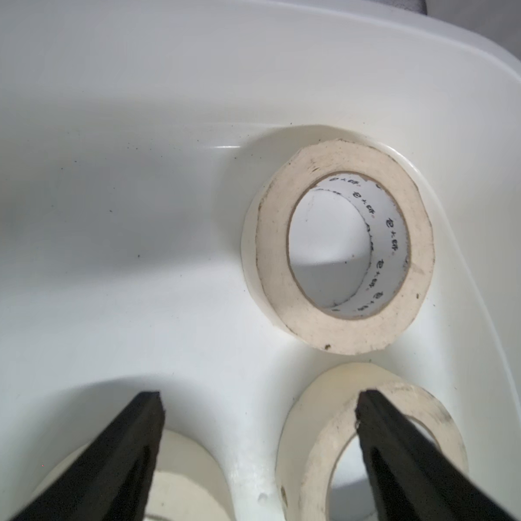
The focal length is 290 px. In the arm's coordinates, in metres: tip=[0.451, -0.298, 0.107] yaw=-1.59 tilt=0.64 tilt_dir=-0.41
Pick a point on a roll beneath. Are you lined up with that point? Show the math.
Roll beneath: at (189, 494)
Where the gripper would land if lowered vertically: (221, 348)
Offset right in the picture ≈ -0.019 m
Offset up in the picture ≈ -0.054 m
Picture right, in the arm's axes = (cos(yaw), sin(yaw)) = (cos(-1.59), sin(-1.59)) = (-0.019, -1.000)
Picture up, in the arm's axes = (-sin(yaw), cos(yaw)) = (1.000, -0.019)
Move = offset right · picture right + offset up · picture up = -0.019 · (-0.019, -1.000) + (-0.054) · (1.000, -0.019) = (-0.054, 0.020) m
New position = tip + move = (0.451, -0.298) + (-0.054, 0.020) = (0.397, -0.278) m
Distance to move = √((-0.054)² + 0.020²) = 0.058 m
Lined up (within 0.02 m)? 0.058 ≥ 0.02, so no
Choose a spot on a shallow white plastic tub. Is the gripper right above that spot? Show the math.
Shallow white plastic tub: at (70, 140)
Where the gripper would land if lowered vertically: (221, 348)
Offset right in the picture ≈ -0.084 m
Offset up in the picture ≈ 0.110 m
Picture right, in the arm's axes = (cos(yaw), sin(yaw)) = (cos(-1.59), sin(-1.59)) = (-0.019, -1.000)
Picture up, in the arm's axes = (-sin(yaw), cos(yaw)) = (1.000, -0.019)
Move = offset right · picture right + offset up · picture up = -0.084 · (-0.019, -1.000) + 0.110 · (1.000, -0.019) = (0.112, 0.082) m
New position = tip + move = (0.451, -0.298) + (0.112, 0.082) = (0.563, -0.216) m
Distance to move = √(0.112² + 0.082²) = 0.139 m
Lined up (within 0.02 m)? 0.139 ≥ 0.02, so no
